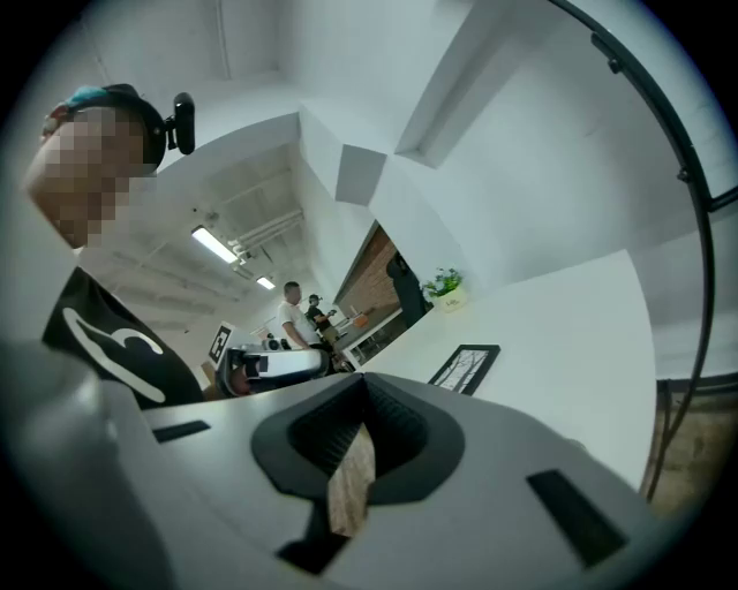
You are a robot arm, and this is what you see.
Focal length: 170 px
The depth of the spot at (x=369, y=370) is 63.6cm.
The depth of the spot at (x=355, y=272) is 247.7cm.
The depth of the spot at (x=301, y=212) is 265.7cm.
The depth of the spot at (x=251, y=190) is 191.6cm.
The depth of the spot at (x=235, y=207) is 204.3cm.
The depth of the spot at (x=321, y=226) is 223.0cm.
